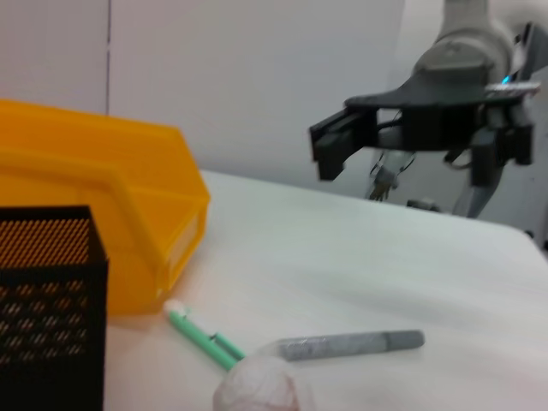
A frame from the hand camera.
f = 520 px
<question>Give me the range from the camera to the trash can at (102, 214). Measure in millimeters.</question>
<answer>About 347 millimeters.</answer>
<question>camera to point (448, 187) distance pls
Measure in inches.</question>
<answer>About 95.0 inches.</answer>
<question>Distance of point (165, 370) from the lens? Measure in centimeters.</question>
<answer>About 33.7 centimeters.</answer>
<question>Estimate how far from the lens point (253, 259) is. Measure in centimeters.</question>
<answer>About 50.5 centimeters.</answer>
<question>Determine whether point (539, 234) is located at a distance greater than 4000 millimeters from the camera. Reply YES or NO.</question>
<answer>NO.</answer>
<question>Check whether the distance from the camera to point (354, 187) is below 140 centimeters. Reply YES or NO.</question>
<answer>YES.</answer>
